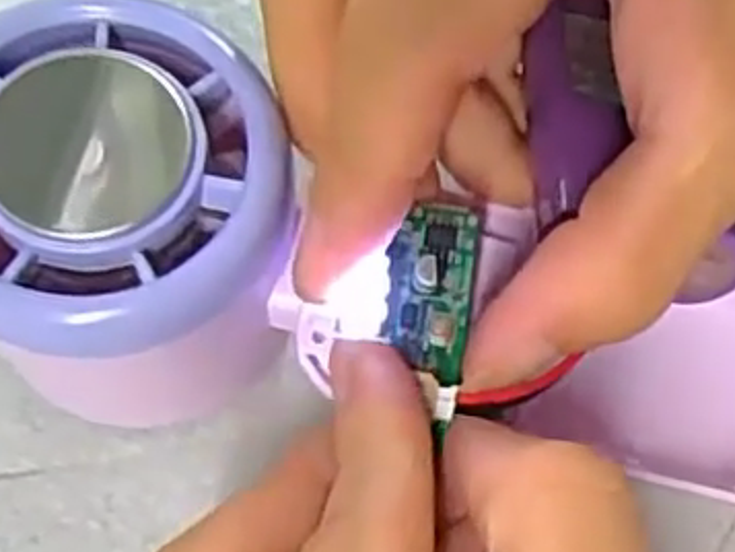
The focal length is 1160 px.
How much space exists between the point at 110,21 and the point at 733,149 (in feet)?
0.315

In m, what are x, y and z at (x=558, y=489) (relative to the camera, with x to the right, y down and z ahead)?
(0.024, 0.027, 0.144)

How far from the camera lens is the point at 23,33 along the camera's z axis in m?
0.183

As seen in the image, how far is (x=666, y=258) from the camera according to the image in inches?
6.48

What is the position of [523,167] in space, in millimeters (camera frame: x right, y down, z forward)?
(27, -19, 203)

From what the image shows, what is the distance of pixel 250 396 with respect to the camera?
8.48 inches

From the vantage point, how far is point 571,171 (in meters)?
0.201

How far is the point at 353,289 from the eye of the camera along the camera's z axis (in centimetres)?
16.6

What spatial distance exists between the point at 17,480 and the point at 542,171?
0.107 metres

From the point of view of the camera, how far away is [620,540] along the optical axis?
5.53 inches

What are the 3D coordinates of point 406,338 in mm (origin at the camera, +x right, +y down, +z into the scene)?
(6, 10, 178)

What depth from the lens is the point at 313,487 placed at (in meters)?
0.168

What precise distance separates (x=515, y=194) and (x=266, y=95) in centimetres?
4.9

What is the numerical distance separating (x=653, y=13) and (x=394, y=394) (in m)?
0.064

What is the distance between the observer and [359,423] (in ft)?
0.524

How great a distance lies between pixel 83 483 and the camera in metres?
0.211
